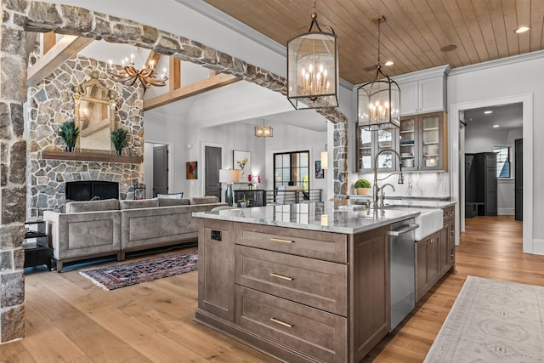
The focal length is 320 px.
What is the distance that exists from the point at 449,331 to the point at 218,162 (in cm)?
905

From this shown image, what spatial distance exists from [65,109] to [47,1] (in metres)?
5.51

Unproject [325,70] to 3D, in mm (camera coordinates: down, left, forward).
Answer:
(-828, -404, 2414)

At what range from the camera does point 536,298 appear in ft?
9.94

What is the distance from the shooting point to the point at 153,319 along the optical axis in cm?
268

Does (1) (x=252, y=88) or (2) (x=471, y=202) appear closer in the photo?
(1) (x=252, y=88)

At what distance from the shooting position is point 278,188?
12367 mm

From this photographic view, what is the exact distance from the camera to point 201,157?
10016 millimetres

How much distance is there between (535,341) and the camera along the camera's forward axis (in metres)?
2.24

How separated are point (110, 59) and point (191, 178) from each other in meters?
3.87

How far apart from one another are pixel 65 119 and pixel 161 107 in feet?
8.74

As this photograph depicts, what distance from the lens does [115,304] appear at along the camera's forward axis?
299 cm

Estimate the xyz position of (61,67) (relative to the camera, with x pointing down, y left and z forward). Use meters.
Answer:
(-2.56, 4.73, 7.25)

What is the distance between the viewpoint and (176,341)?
90.8 inches

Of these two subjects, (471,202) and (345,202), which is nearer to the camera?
(345,202)

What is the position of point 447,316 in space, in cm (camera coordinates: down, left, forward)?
(112, -146, 267)

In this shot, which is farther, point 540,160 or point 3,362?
point 540,160

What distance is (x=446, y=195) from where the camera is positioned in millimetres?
5828

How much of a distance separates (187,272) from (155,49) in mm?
2595

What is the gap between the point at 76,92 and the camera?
743 centimetres

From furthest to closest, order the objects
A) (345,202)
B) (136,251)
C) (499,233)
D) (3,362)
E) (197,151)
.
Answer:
(197,151), (499,233), (136,251), (345,202), (3,362)

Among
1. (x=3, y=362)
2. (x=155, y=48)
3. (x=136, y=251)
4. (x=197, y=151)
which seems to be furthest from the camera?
(x=197, y=151)

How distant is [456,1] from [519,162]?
7102mm
